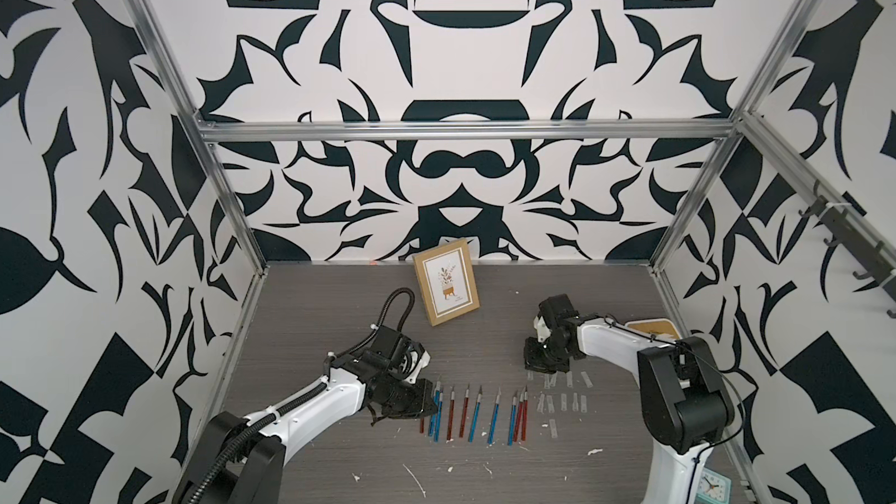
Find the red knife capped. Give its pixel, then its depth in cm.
(462, 425), 91.9 cm
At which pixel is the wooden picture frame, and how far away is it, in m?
(445, 276), 1.062 m
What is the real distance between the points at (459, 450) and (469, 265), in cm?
44.7
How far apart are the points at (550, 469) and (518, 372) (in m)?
0.230
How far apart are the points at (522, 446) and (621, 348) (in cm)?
36.4
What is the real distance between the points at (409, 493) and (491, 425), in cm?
22.3
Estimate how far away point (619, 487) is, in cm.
84.7
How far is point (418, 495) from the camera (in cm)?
83.4
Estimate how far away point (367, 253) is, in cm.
124.2
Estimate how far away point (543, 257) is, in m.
1.265
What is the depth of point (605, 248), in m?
1.246
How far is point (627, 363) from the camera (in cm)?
62.6
